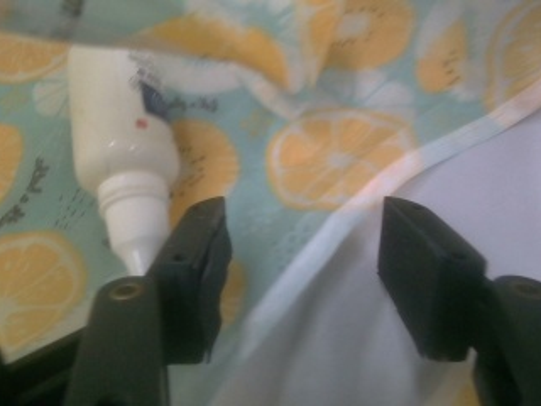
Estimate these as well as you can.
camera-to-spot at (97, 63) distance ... 117 millimetres.
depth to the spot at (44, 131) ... 138 millimetres.
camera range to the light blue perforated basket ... Not in this picture.
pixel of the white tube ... (117, 148)
